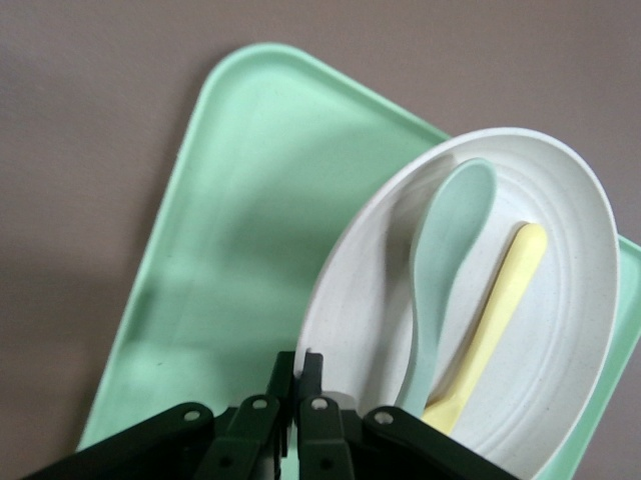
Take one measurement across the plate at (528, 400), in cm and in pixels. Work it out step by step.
Real size: about 13.6 cm
Edge pixels: (430, 395), (538, 132)
Size in pixels = sqrt((538 - 430)^2 + (395 - 132)^2) = 284 px
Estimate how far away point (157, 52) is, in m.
0.155
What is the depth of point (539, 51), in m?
0.226
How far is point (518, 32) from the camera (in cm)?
21.7
